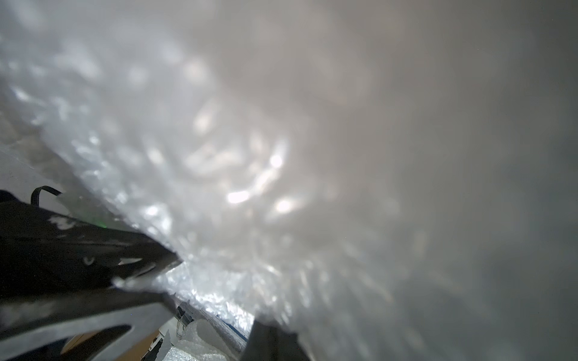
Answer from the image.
Q1. Camera distance of the point at (258, 292) in cm? Leave out the unit.
A1. 7.7

Q2. Estimate how far from the lens the point at (293, 308) is. [cm] Leave out the unit.
A2. 7.2

Q3. What depth would a depth sensor at the camera report for the point at (57, 220) in cm? Leave out the unit.
A3. 9.9

